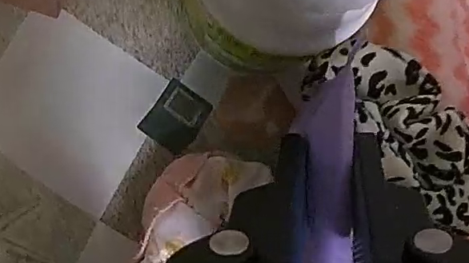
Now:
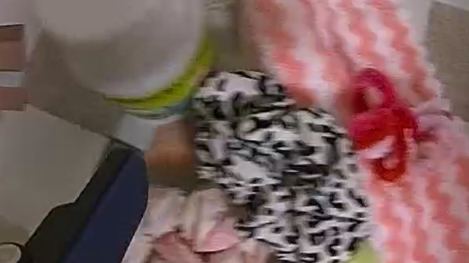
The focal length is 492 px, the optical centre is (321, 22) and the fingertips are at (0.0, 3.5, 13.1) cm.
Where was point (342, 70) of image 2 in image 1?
[464, 70]
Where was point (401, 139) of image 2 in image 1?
out of view
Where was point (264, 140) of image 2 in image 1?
[416, 135]
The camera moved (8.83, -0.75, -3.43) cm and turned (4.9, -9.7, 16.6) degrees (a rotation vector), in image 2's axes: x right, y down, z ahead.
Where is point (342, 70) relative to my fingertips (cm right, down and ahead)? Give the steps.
Match in image 1: (464, 70)
Lens distortion: small
Corrected for the turn = (464, 70) rotated by (-4.9, 9.7, -16.6) degrees = (576, 58)
Shift in x = 576 - 342 = 234 px
Pixels from centre = 576 - 321 = 255 px
Depth = (focal length * move right - pixels from centre * move ahead) / shift = (492 * 8.83 - 255 * (-3.43)) / 234 = (4344.36 - (-874.65)) / 234 = 5219.01 / 234 = 22.3 cm
Right of the camera = (x - centre x) * depth / focal length = (342 - 321) * 22.3 / 492 = 1.0 cm
Down from the camera = (y - centre y) * depth / focal length = (70 - 22) * 22.3 / 492 = 2.2 cm
From the fingertips = (right, down, depth) - fingertips = (1.0, 2.2, 22.3) - (0.0, 3.5, 13.1) = (1.0, -1.3, 9.2) cm
Between the fingers? no
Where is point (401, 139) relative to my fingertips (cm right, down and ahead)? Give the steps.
Match in image 1: out of view, so can't triangulate
Depth by eye ~ 19.5 cm
Right of the camera ~ 3.3 cm
Down from the camera ~ 4.8 cm
From the fingertips = (right, down, depth) - fingertips = (3.3, 4.8, 19.5) - (0.0, 3.5, 13.1) = (3.3, 1.3, 6.4) cm
Between the fingers? no
